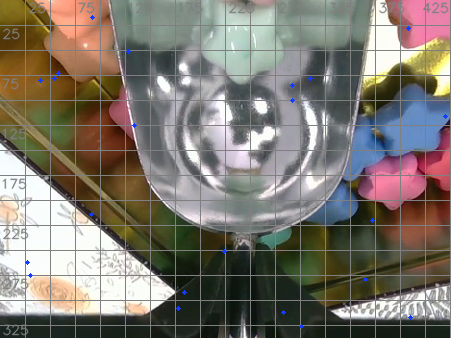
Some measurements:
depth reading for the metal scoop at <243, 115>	4 inches.
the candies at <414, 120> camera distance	4 inches.
